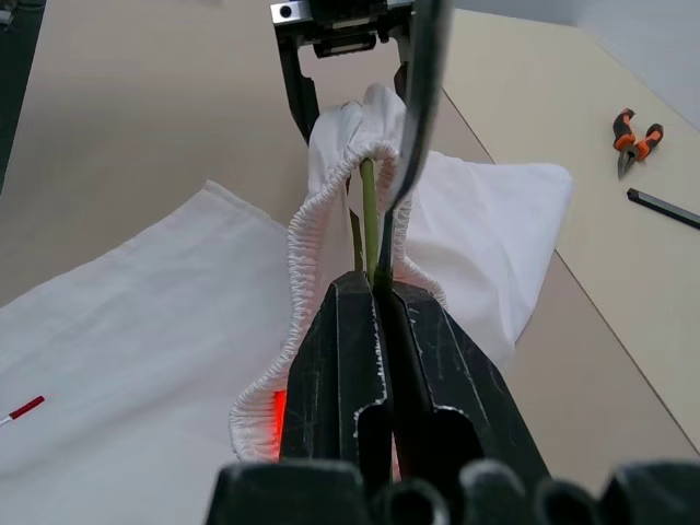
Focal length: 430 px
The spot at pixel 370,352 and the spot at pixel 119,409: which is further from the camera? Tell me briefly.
Looks like the spot at pixel 119,409.
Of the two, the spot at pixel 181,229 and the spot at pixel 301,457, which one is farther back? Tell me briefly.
I think the spot at pixel 181,229.
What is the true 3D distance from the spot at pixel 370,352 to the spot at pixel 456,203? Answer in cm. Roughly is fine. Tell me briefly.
~28 cm
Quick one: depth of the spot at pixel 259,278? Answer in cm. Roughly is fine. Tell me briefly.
28 cm from the camera.
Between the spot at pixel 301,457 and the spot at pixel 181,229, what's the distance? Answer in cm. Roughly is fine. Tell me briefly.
Roughly 26 cm in a straight line.
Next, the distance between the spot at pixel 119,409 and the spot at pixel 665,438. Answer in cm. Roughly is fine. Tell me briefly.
Straight line: 33 cm.
